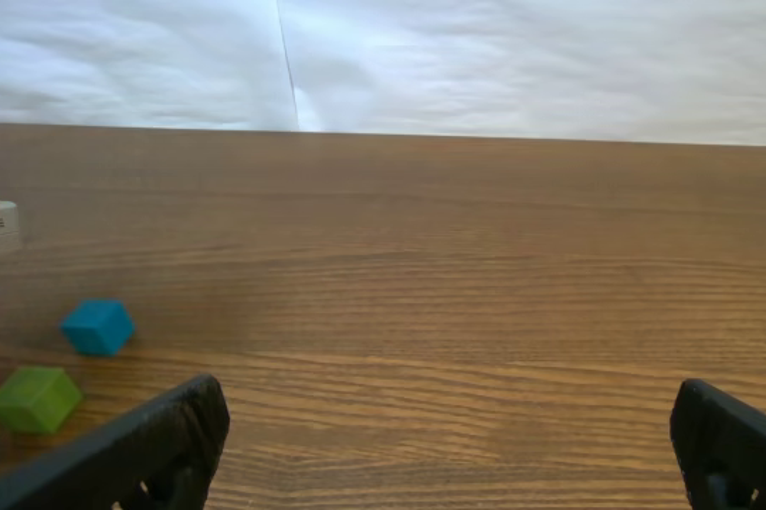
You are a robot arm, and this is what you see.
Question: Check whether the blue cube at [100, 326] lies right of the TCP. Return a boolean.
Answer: False

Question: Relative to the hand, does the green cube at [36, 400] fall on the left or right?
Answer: Left

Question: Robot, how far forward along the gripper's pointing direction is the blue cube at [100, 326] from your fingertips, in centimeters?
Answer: 16.8 cm

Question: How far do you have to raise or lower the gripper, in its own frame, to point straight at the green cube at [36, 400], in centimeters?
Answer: Down: 11.6 cm

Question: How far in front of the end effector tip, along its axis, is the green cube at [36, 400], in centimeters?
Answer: 11.1 cm

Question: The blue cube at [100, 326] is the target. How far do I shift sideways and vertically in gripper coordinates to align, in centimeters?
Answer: Left: 23.2 cm and down: 10.8 cm

